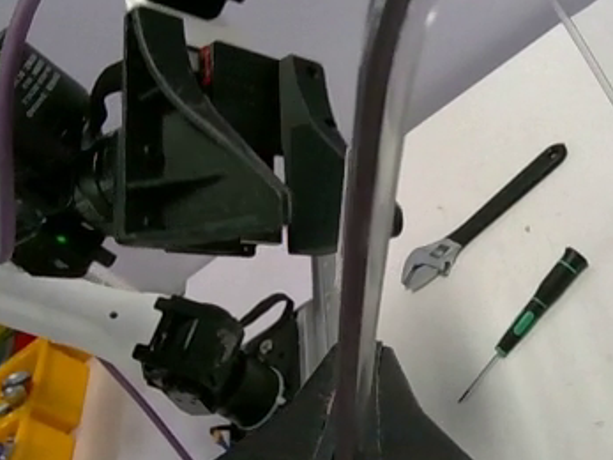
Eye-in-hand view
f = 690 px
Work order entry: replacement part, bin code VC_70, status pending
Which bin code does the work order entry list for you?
VC_70
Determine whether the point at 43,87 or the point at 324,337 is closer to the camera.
point at 43,87
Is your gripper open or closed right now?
I can't tell for sure from this view
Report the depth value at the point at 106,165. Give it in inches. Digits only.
15
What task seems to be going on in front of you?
Possibly handling or sorting hand tools
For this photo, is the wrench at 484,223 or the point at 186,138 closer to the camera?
point at 186,138
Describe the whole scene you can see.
An adjustable wrench with a dark handle and a screwdriver with a black and green handle lie on a white surface. Black robotic hardware and a white arm-like part fill much of the left side, and a blurry clear strip runs down the middle. At the lower left there are yellow containers holding small metallic items.
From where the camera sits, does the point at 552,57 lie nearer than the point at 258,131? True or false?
False.
